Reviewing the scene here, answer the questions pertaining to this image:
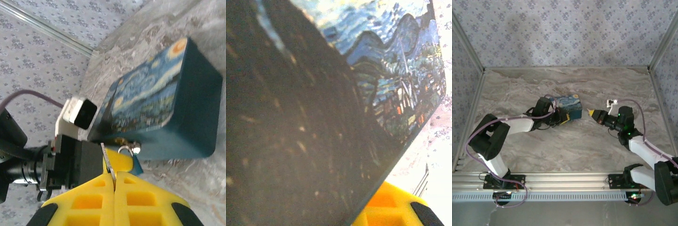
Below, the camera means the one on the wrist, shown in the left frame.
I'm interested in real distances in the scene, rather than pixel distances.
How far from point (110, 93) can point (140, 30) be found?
0.875ft

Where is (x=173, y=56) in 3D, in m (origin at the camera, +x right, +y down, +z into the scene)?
(0.069, -0.065, 0.209)

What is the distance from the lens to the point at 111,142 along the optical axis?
0.817 ft

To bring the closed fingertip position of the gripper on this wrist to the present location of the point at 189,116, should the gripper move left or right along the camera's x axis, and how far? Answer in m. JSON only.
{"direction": "right", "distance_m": 0.075}

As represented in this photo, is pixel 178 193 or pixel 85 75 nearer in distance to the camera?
pixel 178 193

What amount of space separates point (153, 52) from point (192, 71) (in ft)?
0.75

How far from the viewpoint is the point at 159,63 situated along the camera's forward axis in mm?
230

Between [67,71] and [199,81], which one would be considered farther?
[67,71]

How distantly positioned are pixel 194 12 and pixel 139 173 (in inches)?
12.07

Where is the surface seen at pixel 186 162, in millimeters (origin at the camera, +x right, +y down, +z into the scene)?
(99, 66, 245)

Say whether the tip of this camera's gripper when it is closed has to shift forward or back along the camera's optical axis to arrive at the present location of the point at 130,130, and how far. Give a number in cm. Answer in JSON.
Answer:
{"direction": "forward", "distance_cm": 11.8}

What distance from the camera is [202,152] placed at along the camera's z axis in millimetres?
204

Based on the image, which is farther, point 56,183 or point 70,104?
point 70,104

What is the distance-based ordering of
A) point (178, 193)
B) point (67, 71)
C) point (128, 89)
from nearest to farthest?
point (178, 193) → point (128, 89) → point (67, 71)

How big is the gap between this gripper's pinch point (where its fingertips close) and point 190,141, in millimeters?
122

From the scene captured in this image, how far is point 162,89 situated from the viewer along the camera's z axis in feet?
0.65

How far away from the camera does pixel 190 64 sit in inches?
7.62

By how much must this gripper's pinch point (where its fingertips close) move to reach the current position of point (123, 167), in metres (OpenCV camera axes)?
(0.012, 0.030, 0.128)

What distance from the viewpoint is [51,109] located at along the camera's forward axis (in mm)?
800

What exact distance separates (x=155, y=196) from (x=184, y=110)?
0.414ft

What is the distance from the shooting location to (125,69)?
49.5cm

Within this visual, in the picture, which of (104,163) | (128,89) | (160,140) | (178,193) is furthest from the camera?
(128,89)

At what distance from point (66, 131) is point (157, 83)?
0.454 feet

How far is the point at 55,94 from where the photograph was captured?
2.664ft

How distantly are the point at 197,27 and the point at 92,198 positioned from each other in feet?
1.12

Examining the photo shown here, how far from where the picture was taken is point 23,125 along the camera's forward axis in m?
0.74

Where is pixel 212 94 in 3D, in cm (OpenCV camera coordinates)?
(11.8, -2.2, 21.8)
